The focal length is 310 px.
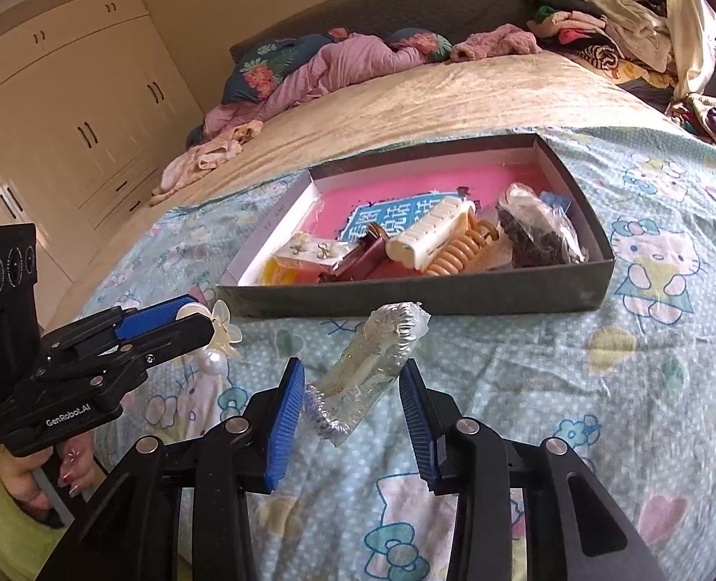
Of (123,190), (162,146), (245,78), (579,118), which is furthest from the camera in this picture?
(162,146)

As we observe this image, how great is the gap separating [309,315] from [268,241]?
0.125 metres

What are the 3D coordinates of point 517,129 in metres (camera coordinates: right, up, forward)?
(0.231, 0.233, 0.356)

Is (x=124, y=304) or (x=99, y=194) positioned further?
(x=99, y=194)

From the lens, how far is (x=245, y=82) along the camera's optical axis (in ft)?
3.653

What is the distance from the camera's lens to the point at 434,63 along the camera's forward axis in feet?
3.708

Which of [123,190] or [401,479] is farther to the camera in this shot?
[123,190]

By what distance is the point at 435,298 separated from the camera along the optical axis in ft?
0.611

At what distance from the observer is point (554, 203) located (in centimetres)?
19.2

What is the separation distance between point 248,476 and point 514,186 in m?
0.219

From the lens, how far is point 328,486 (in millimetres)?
149

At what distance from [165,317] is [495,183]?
318mm

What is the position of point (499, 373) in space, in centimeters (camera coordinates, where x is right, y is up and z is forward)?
(8.2, -4.8, 16.0)

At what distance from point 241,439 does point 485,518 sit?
0.063 metres

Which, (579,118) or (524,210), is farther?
(579,118)

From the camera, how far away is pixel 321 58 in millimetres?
1164

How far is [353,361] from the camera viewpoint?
118mm

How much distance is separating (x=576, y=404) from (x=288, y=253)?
24.1cm

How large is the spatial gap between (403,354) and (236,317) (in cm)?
20.8

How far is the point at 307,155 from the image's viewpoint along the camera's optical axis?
563 mm

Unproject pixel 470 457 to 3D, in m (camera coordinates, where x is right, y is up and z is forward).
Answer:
(0.029, -0.043, 0.066)

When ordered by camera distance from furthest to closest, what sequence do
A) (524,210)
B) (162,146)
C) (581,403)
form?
1. (162,146)
2. (524,210)
3. (581,403)

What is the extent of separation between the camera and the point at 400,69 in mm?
1137
